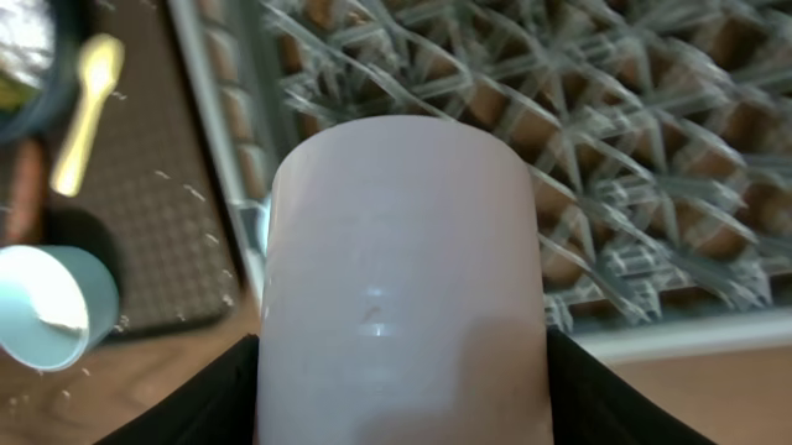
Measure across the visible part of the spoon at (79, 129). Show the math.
Actual size ≈ 16.0 cm
Edges: (61, 193), (108, 35)
Apparent size = √((108 - 61)² + (193 - 35)²) = 165 px
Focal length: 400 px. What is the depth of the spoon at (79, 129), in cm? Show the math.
Distance = focal length × actual size / apparent size = 400 × 16.0 / 165 = 38.8 cm
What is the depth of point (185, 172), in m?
0.366
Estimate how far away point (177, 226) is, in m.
0.377
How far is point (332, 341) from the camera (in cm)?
7.7
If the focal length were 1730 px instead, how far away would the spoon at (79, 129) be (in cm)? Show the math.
Distance = focal length × actual size / apparent size = 1730 × 16.0 / 165 = 167.8 cm
